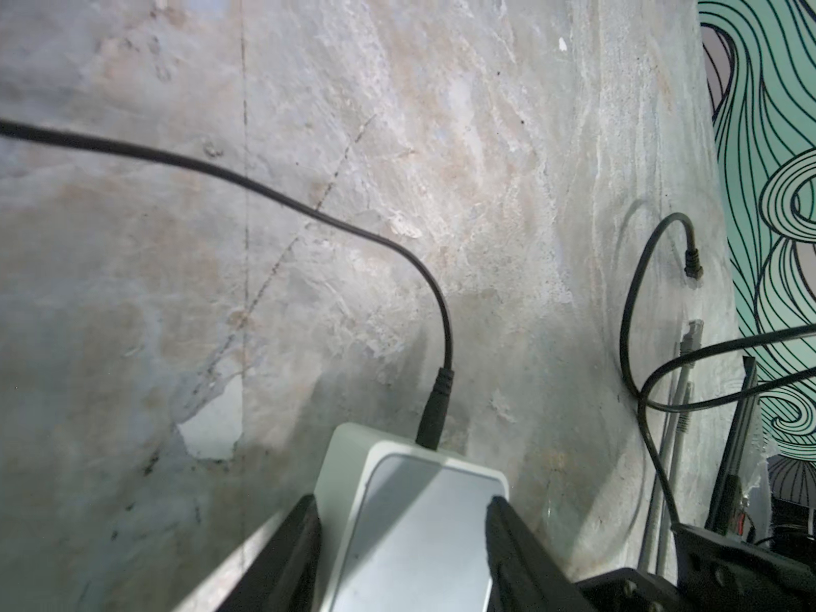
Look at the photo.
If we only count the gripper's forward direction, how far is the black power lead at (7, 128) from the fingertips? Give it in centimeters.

I'd say 1.8 centimeters.

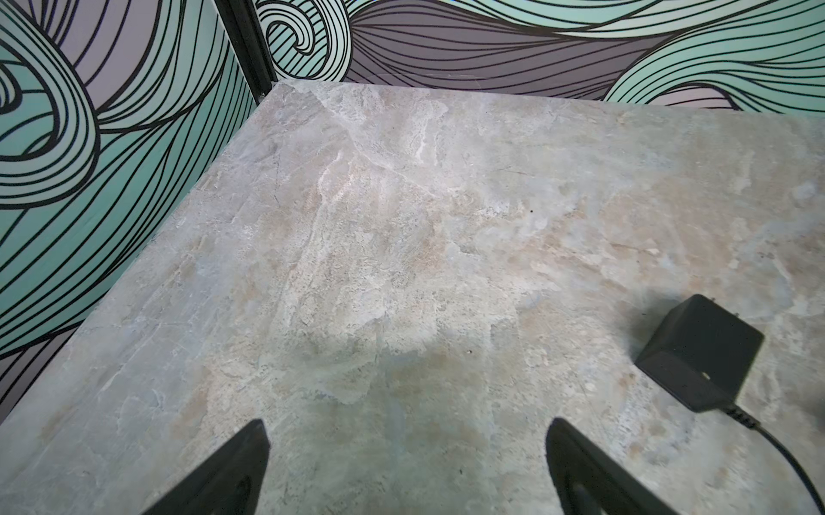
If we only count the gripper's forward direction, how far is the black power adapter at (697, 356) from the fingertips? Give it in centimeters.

I'd say 5.2 centimeters.

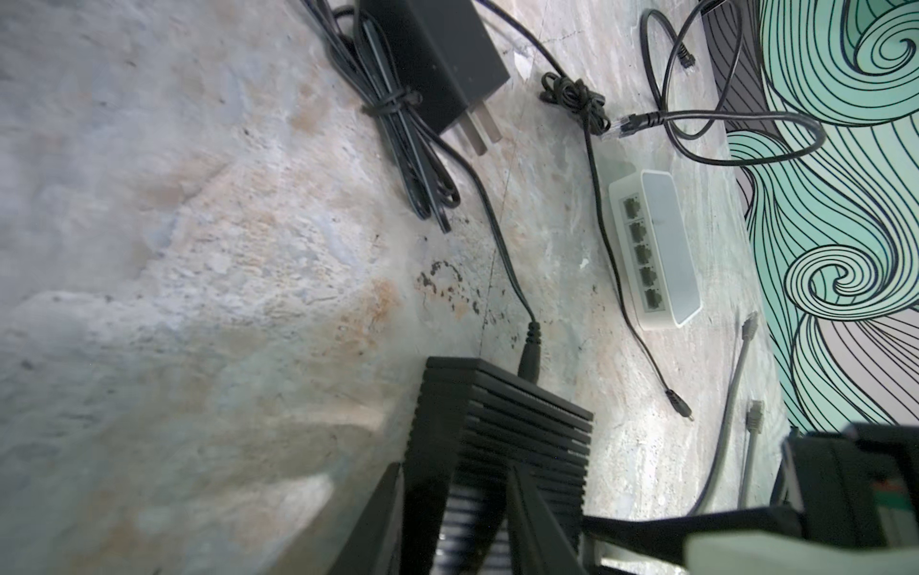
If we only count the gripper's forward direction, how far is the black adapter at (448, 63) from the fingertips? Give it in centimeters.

I'd say 7.2 centimeters.

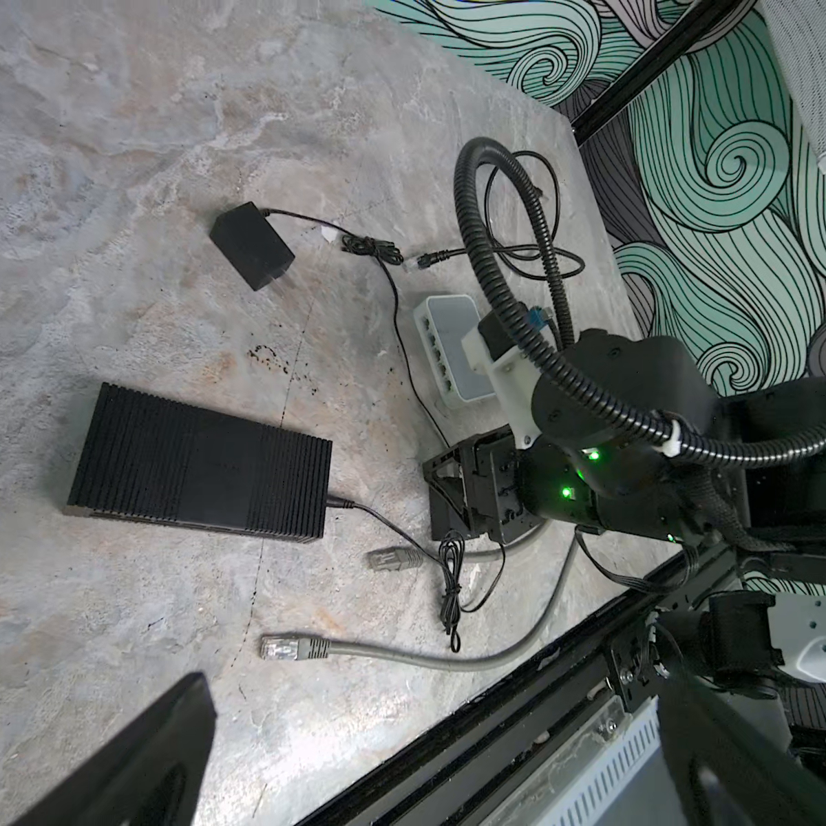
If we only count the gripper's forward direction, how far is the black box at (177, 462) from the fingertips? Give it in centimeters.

I'd say 17.4 centimeters.

